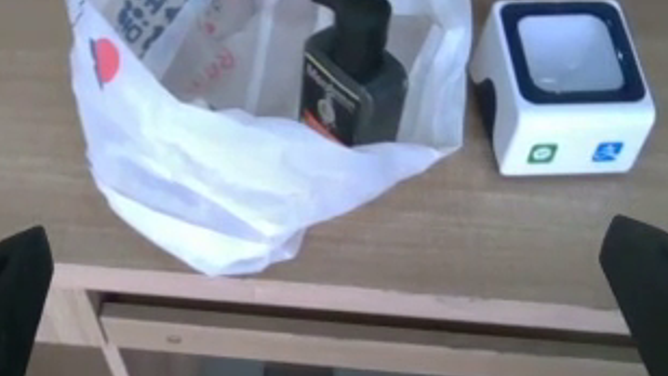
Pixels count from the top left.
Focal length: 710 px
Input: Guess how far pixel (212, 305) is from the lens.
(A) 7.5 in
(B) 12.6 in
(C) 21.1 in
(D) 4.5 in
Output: (C) 21.1 in
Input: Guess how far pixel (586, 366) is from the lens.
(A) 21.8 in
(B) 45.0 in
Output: (A) 21.8 in
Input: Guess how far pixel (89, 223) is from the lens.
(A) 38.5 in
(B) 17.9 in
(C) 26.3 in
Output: (B) 17.9 in
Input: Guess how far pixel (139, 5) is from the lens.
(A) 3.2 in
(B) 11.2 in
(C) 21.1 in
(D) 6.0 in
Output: (C) 21.1 in
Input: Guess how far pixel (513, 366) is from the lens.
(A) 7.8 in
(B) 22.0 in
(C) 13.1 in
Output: (B) 22.0 in
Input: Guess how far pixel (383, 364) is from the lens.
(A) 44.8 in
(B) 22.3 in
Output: (B) 22.3 in
